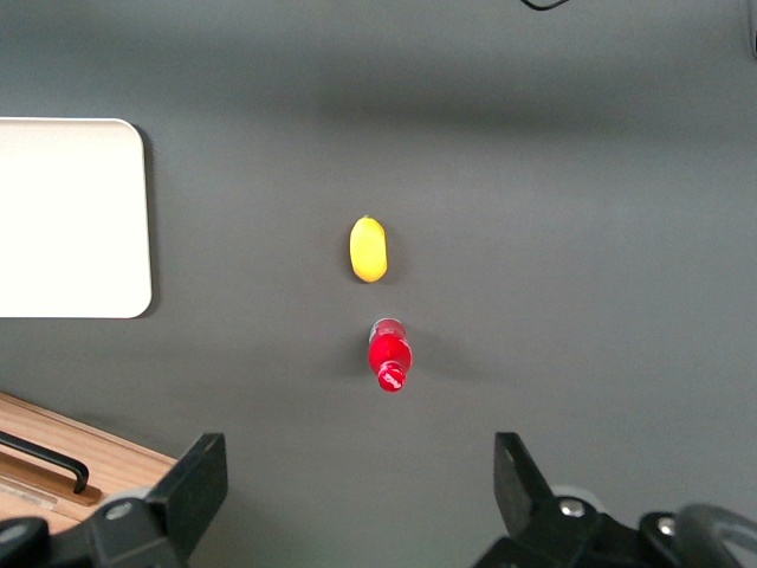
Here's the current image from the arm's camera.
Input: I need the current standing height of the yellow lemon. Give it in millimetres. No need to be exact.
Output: 50 mm.
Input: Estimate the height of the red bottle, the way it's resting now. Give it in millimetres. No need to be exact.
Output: 181 mm.
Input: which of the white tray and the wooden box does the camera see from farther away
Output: The white tray.
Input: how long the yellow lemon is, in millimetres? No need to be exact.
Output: 85 mm.
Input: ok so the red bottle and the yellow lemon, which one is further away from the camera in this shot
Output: The yellow lemon.
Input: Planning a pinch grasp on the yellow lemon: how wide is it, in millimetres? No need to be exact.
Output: 44 mm.
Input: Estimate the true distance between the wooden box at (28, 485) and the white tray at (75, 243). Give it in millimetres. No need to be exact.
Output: 305 mm.
